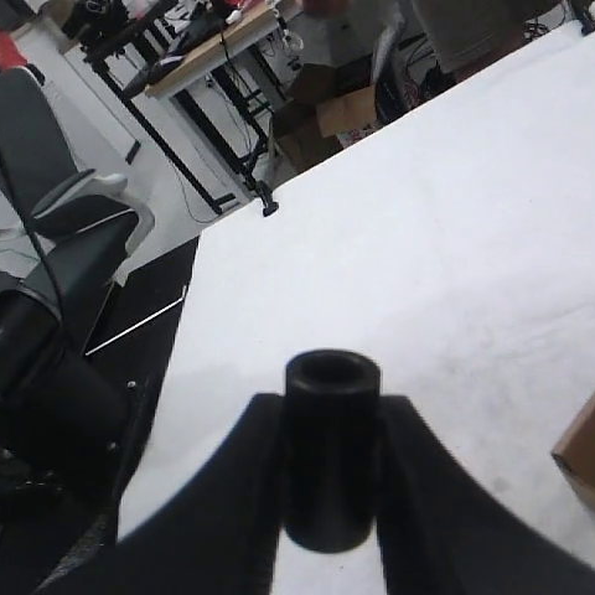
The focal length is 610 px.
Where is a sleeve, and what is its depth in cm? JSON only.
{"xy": [331, 453], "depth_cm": 10.3}
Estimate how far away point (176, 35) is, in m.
2.30
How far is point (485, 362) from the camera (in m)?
0.40
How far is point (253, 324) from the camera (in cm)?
58.4
